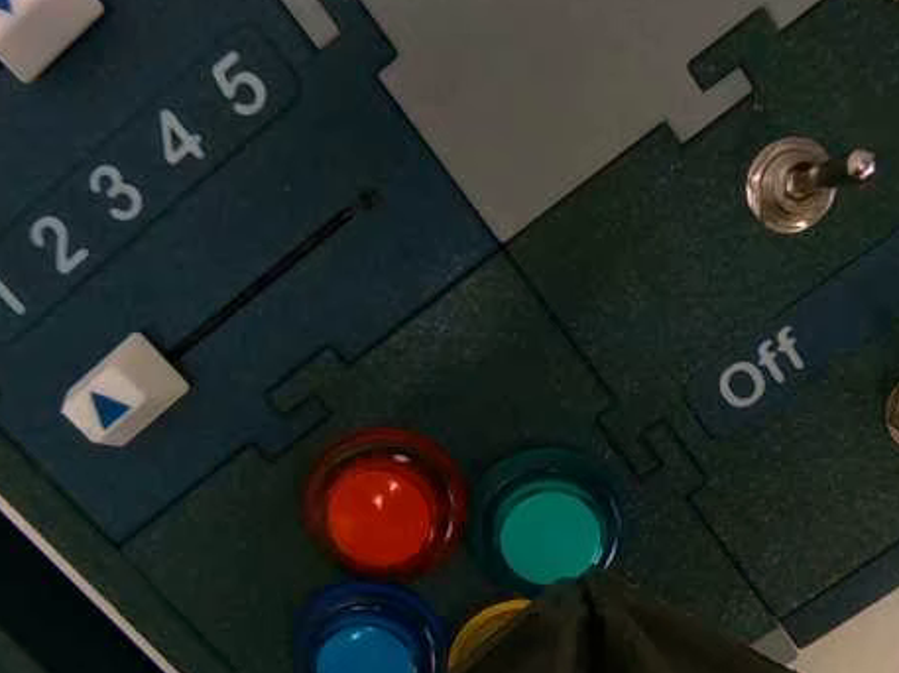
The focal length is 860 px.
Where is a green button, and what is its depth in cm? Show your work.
Position in the image: (549, 536)
Edges: (504, 562), (591, 504)
Span in pixels = √((591 − 504)² + (562 − 504)²) = 105 px
Real span ≈ 2.0 cm
Depth = focal length × real span / span in pixels = 860 × 2.0 / 105 = 16.4 cm
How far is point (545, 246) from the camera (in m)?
0.16
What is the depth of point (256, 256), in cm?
15.6
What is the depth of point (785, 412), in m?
0.17
